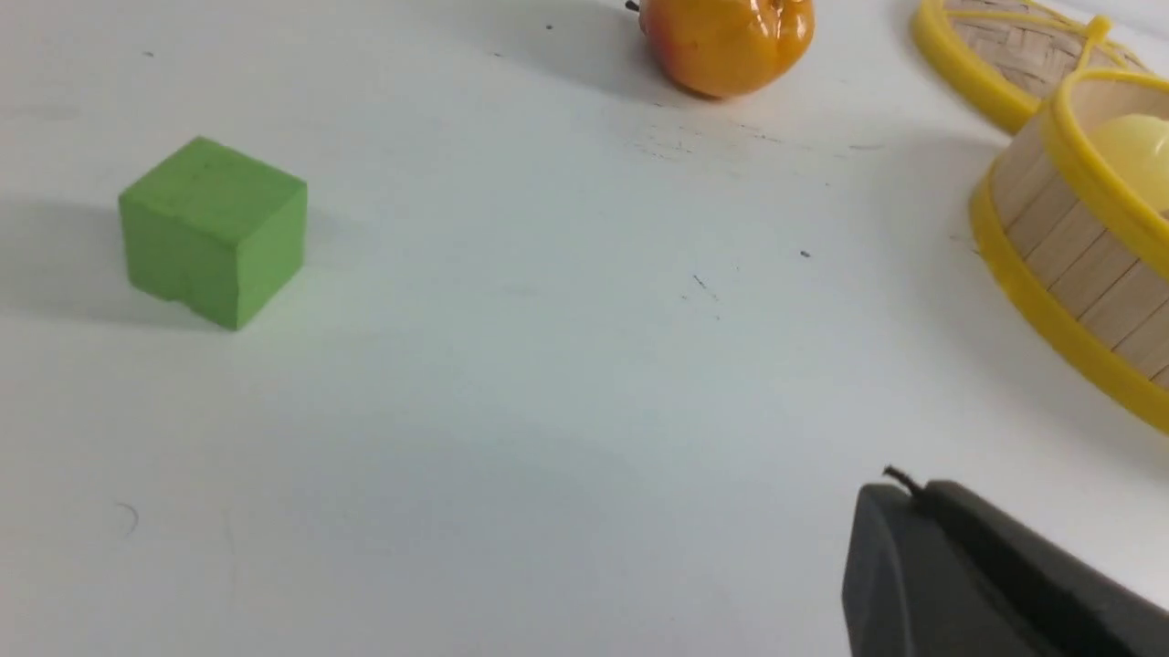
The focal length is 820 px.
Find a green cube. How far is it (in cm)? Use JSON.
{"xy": [215, 229], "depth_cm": 21.9}
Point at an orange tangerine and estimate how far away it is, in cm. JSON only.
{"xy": [727, 41], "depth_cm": 37.8}
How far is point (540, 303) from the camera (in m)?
0.287
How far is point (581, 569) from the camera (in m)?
0.223
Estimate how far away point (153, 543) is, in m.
0.195
